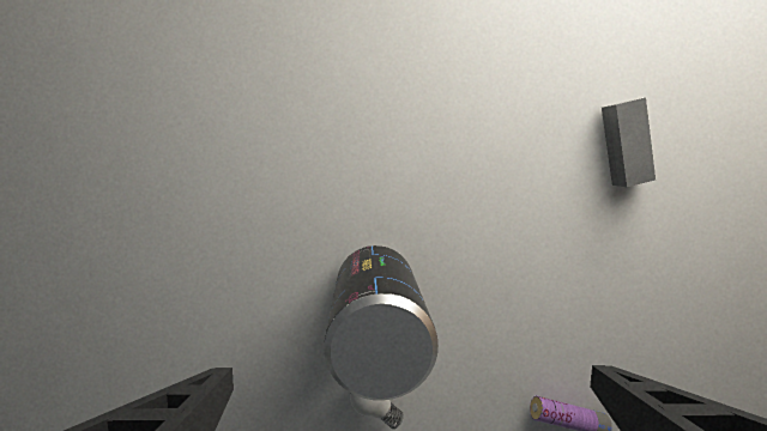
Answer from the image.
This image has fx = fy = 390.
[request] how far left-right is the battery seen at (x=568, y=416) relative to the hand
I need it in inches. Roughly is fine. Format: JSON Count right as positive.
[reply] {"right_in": 6}
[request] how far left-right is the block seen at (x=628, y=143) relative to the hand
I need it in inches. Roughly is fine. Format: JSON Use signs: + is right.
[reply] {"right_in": 8}
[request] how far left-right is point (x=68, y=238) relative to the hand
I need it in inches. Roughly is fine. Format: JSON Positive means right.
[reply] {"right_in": -10}
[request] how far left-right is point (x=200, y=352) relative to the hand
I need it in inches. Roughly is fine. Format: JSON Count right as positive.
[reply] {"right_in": -6}
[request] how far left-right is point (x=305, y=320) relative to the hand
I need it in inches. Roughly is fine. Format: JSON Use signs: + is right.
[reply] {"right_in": -3}
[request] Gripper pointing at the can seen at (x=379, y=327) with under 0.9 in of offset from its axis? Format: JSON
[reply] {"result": false}
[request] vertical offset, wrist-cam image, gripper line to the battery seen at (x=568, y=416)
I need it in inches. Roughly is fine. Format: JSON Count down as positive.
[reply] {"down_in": 7}
